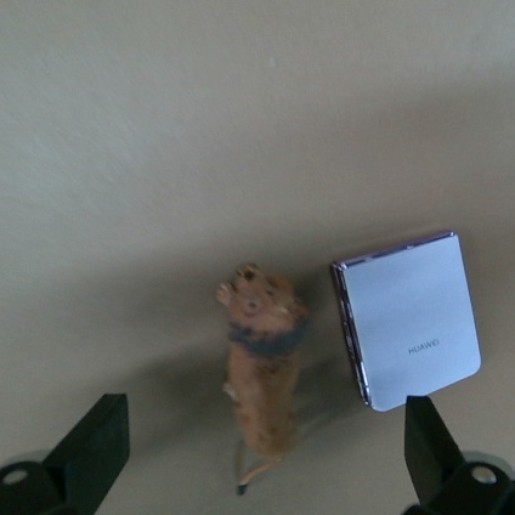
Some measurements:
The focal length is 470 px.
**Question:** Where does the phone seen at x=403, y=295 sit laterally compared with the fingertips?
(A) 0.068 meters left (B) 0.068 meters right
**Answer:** (B) 0.068 meters right

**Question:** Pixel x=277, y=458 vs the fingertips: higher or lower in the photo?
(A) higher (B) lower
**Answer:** (B) lower

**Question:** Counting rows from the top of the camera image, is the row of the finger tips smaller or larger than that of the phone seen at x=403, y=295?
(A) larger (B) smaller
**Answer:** (A) larger

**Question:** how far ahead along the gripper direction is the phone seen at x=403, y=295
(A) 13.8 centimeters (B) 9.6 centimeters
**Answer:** (B) 9.6 centimeters

